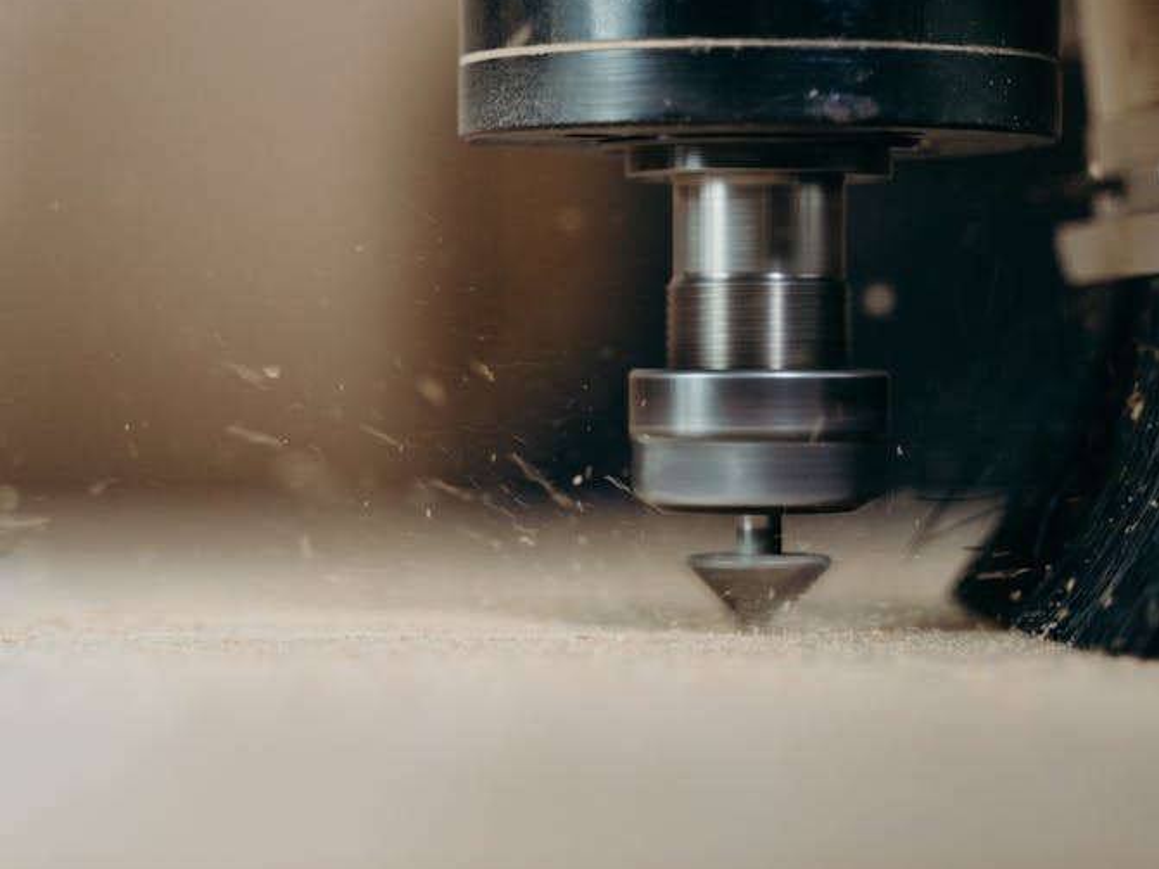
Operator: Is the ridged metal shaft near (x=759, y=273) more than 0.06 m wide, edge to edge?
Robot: no
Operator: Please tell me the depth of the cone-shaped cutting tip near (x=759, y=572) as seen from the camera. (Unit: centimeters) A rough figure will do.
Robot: 62 cm
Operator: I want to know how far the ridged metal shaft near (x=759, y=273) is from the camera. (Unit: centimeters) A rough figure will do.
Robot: 59 cm
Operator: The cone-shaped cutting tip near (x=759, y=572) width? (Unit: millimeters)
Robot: 21 mm
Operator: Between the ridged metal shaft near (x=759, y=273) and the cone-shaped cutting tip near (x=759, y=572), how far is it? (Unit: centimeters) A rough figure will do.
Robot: 5 cm
